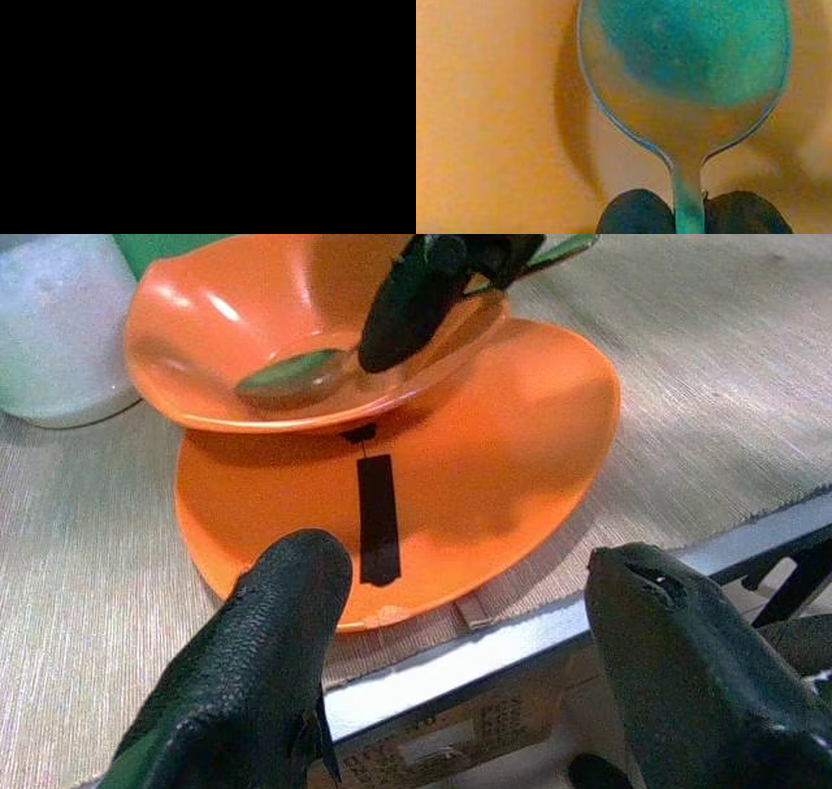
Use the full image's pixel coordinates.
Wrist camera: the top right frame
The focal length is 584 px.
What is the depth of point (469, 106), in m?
0.110
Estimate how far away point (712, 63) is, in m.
0.118
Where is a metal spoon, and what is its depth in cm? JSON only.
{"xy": [685, 12], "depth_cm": 11.9}
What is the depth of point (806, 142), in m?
0.134
